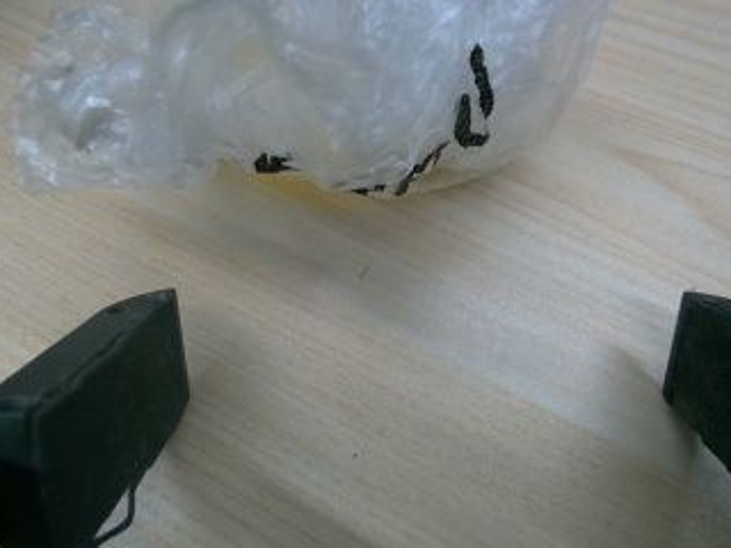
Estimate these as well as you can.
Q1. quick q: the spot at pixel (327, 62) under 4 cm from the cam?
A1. Nope

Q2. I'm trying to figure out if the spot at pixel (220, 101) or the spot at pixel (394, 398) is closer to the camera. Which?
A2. The spot at pixel (220, 101)

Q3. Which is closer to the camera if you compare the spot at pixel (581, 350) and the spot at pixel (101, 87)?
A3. The spot at pixel (101, 87)

